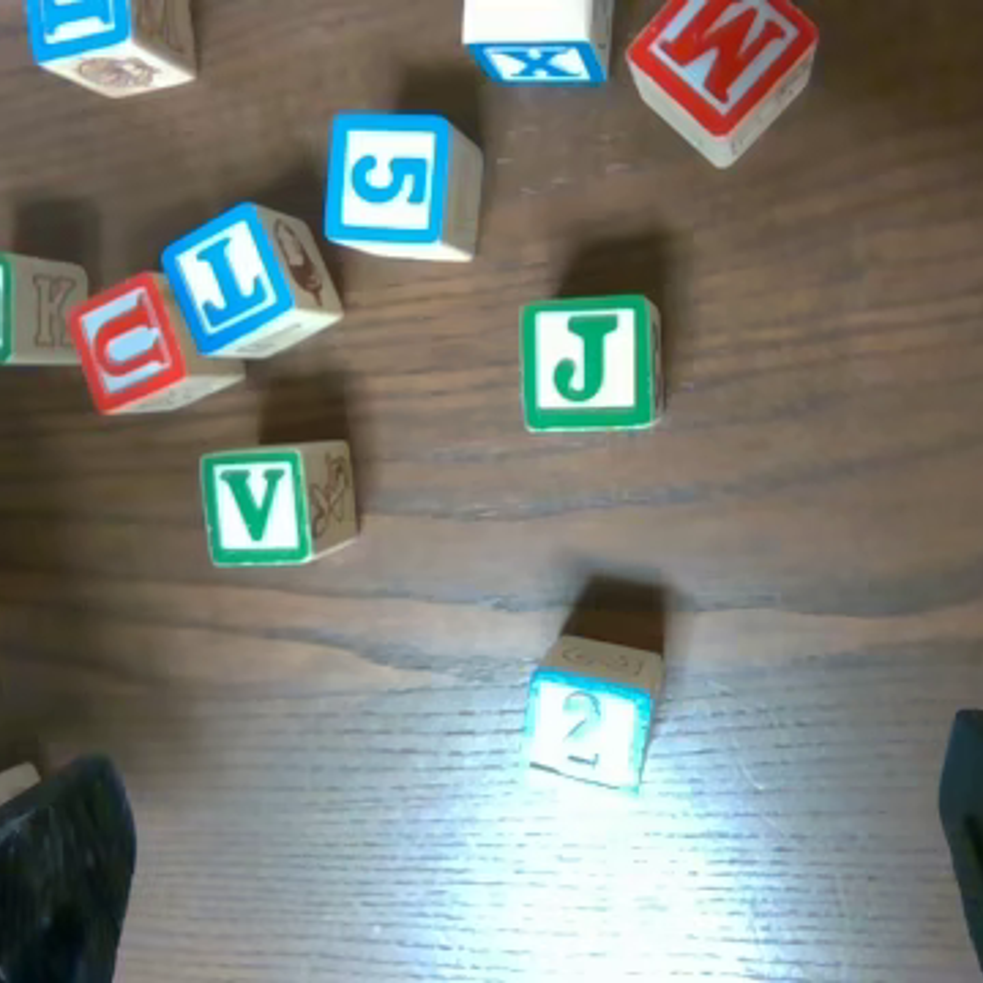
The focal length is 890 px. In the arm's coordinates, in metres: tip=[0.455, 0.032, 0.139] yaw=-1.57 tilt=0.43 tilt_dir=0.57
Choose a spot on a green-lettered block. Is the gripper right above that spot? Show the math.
Green-lettered block: at (593, 380)
Spot straight below the gripper: (647, 583)
Offset right in the image ≈ -0.010 m
Offset up in the image ≈ 0.052 m
Image right, in the arm's axes = (cos(yaw), sin(yaw)) = (cos(-1.57), sin(-1.57)) = (0.001, -1.000)
Image up, in the arm's axes = (-sin(yaw), cos(yaw)) = (1.000, 0.001)
Move = offset right * image right + offset up * image up = -0.010 * (0.001, -1.000) + 0.052 * (1.000, 0.001) = (0.052, 0.010) m
Target = tip + move = (0.455, 0.032) + (0.052, 0.010) = (0.507, 0.042) m
Length of the move = sqrt(0.052^2 + 0.010^2) = 0.053 m
Lined up (within 0.02 m)? 0.053 >= 0.02, so no
